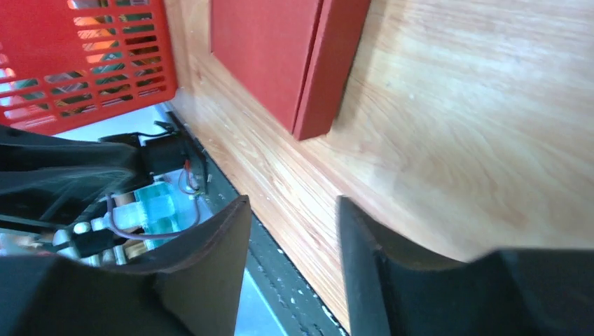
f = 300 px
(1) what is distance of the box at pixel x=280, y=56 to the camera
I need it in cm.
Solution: about 16 cm
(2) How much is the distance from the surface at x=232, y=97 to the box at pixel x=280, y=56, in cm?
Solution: about 15 cm
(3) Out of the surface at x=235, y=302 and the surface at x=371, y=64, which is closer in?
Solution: the surface at x=235, y=302
